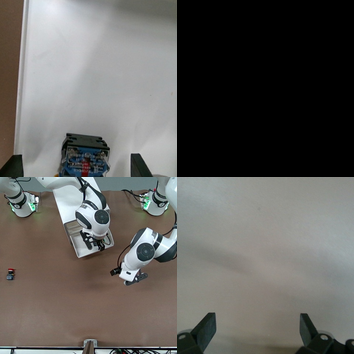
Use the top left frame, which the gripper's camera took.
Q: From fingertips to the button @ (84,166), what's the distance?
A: That's about 2.7 centimetres.
